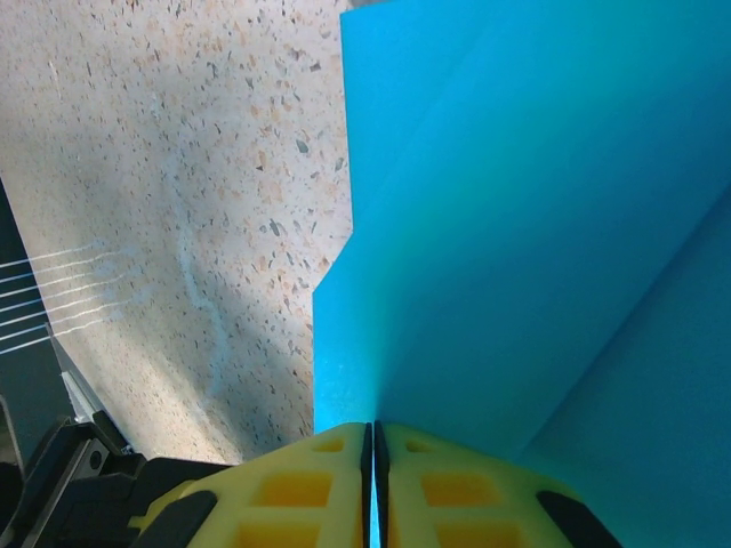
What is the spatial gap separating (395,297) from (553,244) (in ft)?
0.10

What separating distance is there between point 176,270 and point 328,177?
11.1 cm

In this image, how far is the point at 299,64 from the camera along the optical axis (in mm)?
95

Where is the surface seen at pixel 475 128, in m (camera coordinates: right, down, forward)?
(0.016, -0.022, 0.065)

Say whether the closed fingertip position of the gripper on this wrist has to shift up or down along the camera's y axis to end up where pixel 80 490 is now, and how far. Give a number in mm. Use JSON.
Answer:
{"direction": "down", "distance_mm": 28}

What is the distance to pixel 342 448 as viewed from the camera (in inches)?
3.02

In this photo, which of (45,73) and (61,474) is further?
(45,73)

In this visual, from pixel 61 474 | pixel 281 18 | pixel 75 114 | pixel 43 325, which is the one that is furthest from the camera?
pixel 43 325

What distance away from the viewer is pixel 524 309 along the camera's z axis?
6.9 cm

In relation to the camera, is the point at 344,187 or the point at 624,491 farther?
the point at 344,187

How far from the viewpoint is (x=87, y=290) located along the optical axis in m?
0.33

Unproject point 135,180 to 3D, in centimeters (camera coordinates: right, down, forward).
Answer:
(-9.8, -4.1, 18.8)

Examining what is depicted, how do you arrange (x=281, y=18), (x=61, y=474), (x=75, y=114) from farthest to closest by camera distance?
(x=75, y=114), (x=61, y=474), (x=281, y=18)

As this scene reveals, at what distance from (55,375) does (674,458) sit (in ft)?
2.42

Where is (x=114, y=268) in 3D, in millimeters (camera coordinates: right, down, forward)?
(-144, -6, 254)

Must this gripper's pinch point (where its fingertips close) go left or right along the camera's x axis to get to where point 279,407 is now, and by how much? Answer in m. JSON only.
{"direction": "left", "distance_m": 0.032}

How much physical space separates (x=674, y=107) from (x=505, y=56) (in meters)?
0.02

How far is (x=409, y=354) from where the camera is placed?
84mm

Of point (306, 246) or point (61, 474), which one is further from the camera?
point (61, 474)

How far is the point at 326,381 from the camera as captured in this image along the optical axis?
0.338ft

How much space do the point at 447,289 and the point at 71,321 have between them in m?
0.46

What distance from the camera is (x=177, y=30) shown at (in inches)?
4.99

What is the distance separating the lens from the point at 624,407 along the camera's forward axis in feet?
0.22

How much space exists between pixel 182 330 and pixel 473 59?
0.588 ft

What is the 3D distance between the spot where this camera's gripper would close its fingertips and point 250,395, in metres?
0.09

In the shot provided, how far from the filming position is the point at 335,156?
96 millimetres

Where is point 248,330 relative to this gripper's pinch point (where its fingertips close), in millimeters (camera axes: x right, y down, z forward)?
(-42, -17, 59)
